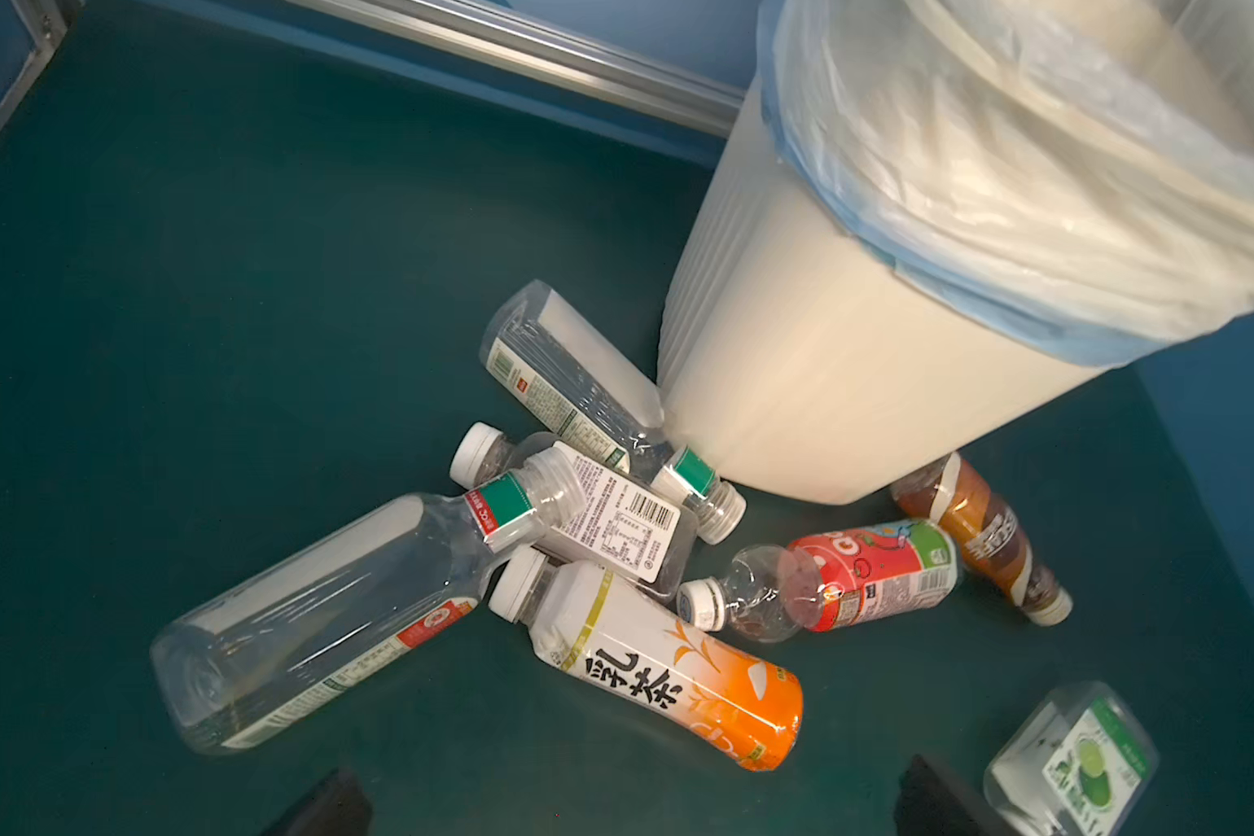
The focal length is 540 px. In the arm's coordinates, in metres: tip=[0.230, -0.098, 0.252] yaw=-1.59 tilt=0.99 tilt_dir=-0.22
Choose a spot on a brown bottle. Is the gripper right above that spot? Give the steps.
Brown bottle: at (944, 493)
Going straight down, the gripper lands at: (486, 785)
Gap right in the picture ≈ 0.313 m
Gap up in the picture ≈ 0.179 m
Picture right, in the arm's axes = (cos(yaw), sin(yaw)) = (cos(-1.59), sin(-1.59)) = (-0.019, -1.000)
Picture up, in the arm's axes = (-sin(yaw), cos(yaw)) = (1.000, -0.019)
Move = gap right × picture right + gap up × picture up = 0.313 × (-0.019, -1.000) + 0.179 × (1.000, -0.019) = (0.173, -0.316) m
New position = tip + move = (0.230, -0.098) + (0.173, -0.316) = (0.403, -0.414) m
Distance to move = √(0.173² + (-0.316)²) = 0.360 m
Lined up (within 0.02 m)? 0.360 ≥ 0.02, so no
